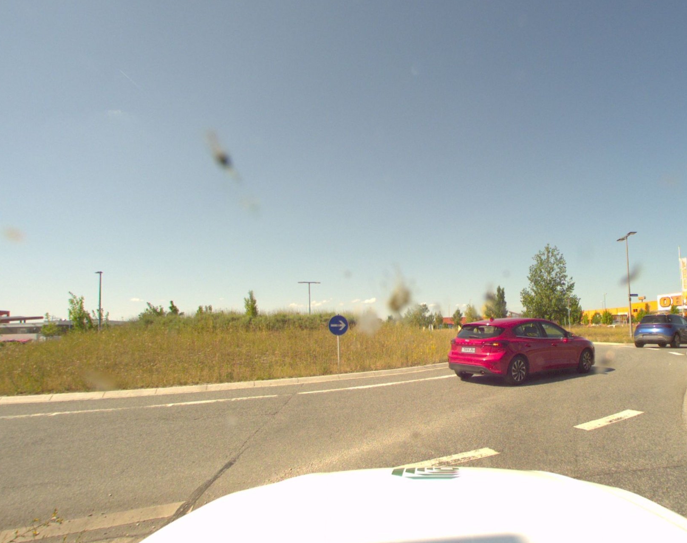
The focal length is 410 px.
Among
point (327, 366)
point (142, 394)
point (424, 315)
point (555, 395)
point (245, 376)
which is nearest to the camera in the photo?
point (555, 395)

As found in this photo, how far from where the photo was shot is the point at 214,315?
1853 centimetres

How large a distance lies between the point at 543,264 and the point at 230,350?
4349cm

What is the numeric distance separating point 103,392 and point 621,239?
94.8 ft

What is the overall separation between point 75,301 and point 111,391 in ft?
158

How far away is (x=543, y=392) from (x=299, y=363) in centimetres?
664

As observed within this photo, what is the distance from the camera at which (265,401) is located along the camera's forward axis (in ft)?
26.2

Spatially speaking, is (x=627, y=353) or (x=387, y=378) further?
(x=627, y=353)

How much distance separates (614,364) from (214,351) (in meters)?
12.3

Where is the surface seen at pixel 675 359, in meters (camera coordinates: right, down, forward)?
(10.71, 2.75, 11.48)

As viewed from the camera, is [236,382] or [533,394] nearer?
[533,394]

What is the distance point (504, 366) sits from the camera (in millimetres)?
7993

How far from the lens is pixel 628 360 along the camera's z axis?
11.5m

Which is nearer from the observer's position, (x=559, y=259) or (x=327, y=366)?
(x=327, y=366)

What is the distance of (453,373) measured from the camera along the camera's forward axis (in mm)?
9368

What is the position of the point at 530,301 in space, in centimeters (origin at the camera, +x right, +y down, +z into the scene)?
(2234, 345, 4614)

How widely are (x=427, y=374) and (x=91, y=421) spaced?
6.95m

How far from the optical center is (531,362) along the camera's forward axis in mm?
8475

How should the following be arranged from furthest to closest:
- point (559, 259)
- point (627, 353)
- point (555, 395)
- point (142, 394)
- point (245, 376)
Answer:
point (559, 259)
point (627, 353)
point (245, 376)
point (142, 394)
point (555, 395)

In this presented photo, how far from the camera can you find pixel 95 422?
714cm

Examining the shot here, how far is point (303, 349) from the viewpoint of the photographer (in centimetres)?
1394

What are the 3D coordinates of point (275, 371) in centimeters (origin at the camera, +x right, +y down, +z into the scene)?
(-175, 264, 1127)

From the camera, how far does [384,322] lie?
22.5m
